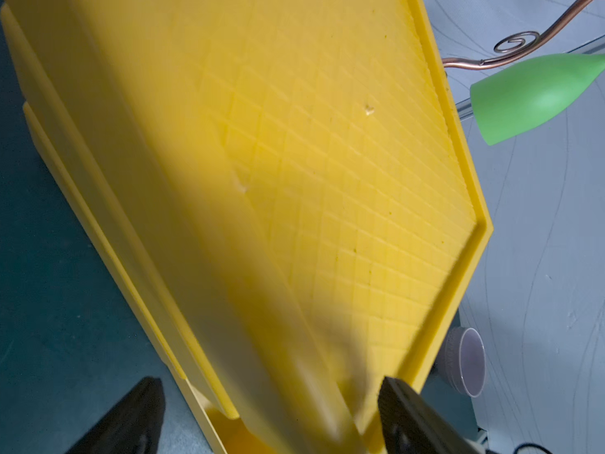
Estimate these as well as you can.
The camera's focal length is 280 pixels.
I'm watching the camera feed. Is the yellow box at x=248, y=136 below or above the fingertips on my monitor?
above
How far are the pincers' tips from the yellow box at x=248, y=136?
0.080 meters
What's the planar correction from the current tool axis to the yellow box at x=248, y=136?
left: 0.007 meters; up: 0.077 meters
